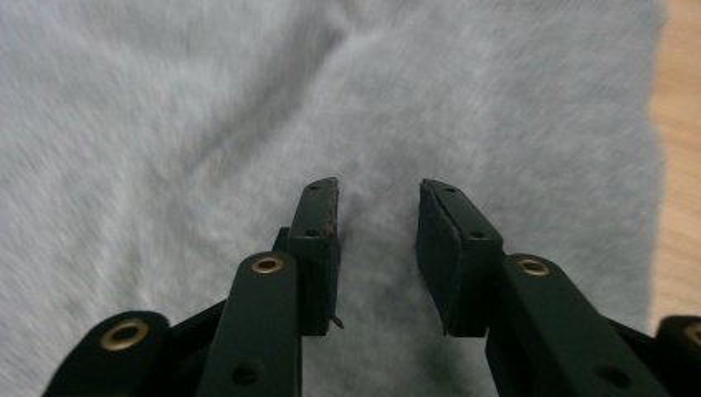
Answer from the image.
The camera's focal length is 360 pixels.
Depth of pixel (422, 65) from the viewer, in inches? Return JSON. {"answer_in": 5.5}
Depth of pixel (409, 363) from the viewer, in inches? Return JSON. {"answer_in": 4.0}
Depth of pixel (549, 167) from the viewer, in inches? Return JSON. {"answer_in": 4.7}
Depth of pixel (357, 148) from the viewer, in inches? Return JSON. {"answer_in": 5.1}
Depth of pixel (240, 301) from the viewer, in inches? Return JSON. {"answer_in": 2.4}
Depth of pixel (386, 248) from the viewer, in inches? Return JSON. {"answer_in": 4.4}
